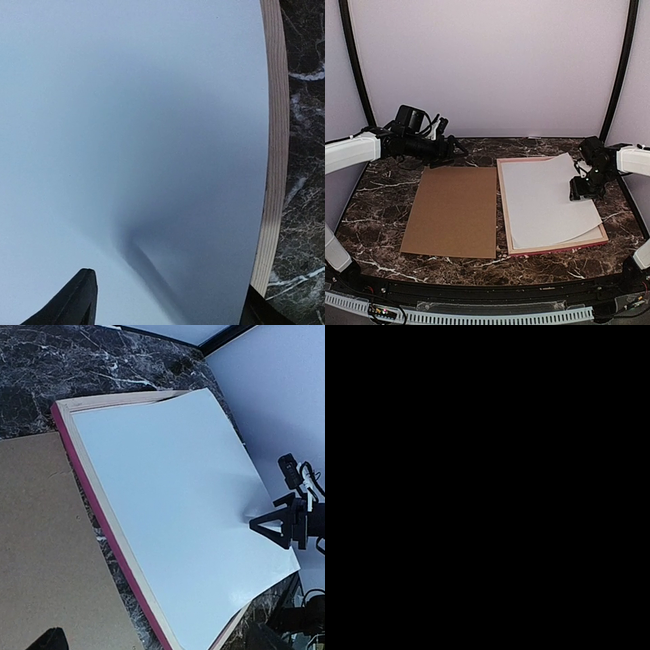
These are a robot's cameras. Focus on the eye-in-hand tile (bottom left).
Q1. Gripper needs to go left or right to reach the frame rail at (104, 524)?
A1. left

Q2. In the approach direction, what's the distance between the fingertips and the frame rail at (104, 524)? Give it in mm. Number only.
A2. 215

